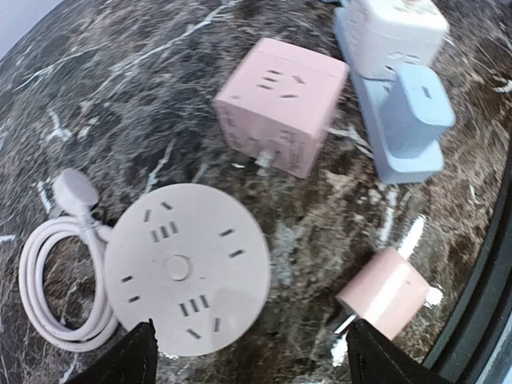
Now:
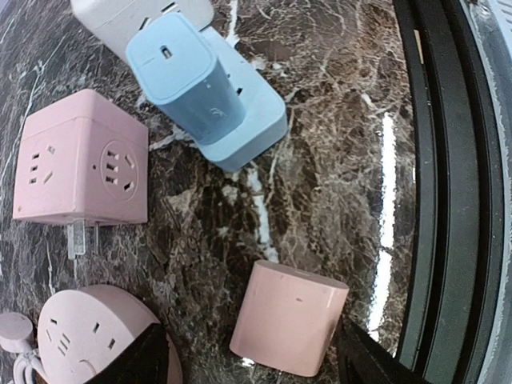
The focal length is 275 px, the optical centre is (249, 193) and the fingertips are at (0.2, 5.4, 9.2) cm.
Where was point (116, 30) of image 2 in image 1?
[382, 45]
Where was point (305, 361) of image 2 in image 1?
[390, 329]
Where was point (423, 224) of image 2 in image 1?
[471, 282]
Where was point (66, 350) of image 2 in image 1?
[163, 237]
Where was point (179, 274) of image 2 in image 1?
[308, 230]
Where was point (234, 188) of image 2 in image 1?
[378, 194]
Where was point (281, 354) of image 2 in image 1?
[378, 318]
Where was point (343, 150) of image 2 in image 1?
[448, 211]
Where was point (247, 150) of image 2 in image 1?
[411, 176]
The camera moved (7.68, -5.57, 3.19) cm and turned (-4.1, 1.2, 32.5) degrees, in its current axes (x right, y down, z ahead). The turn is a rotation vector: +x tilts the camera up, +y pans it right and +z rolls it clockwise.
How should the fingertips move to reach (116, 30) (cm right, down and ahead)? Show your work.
Match in image 1: (382, 45)
Lens distortion: too large to triangulate
Estimated depth ≈ 10.2 cm
Right of the camera ≈ -6.2 cm
Down from the camera ≈ -7.5 cm
Offset = (right, down, depth) - fingertips = (-6.2, -7.5, 10.2) - (0.2, 5.4, 9.2) = (-6.4, -12.9, 1.0) cm
Between the fingers? no
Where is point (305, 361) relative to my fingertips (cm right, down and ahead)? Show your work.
Match in image 1: (390, 329)
Lens distortion: too large to triangulate
Estimated depth ≈ 9.7 cm
Right of the camera ≈ 2.3 cm
Down from the camera ≈ 6.9 cm
Offset = (right, down, depth) - fingertips = (2.3, 6.9, 9.7) - (0.2, 5.4, 9.2) = (2.1, 1.5, 0.5) cm
Between the fingers? maybe
